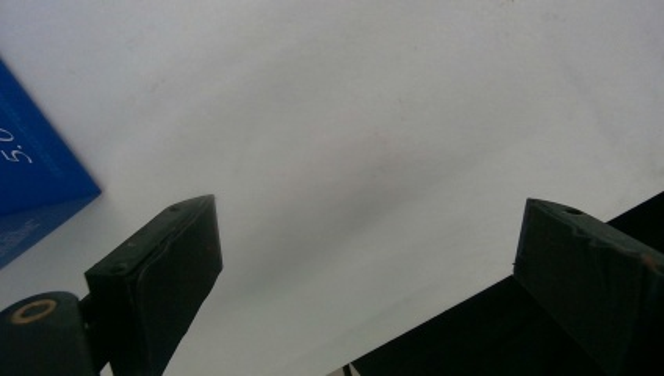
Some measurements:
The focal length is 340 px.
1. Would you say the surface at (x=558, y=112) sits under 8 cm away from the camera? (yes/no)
No.
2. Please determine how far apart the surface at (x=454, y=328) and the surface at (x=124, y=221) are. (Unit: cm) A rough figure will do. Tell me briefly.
Close to 21 cm.
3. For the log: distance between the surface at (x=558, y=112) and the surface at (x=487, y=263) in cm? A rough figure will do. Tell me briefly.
roughly 8 cm
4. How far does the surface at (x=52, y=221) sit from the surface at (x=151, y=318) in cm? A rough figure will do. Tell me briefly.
About 13 cm.
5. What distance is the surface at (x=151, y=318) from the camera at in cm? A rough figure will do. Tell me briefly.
Looks like 6 cm.
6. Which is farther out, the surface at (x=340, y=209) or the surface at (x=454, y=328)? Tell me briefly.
The surface at (x=454, y=328) is further away.
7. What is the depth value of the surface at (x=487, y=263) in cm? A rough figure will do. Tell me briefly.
17 cm from the camera.
